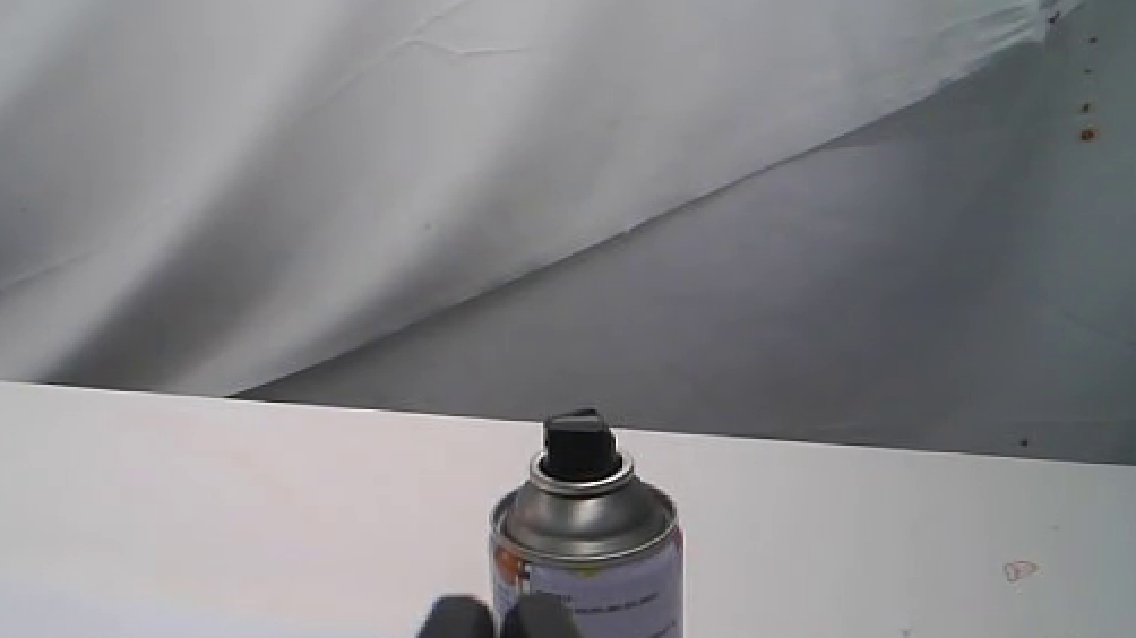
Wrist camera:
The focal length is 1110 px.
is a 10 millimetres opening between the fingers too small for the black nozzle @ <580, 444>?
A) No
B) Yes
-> B
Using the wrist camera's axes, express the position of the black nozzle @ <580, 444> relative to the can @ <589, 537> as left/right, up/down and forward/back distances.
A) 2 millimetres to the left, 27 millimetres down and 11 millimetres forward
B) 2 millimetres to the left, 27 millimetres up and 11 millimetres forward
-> B
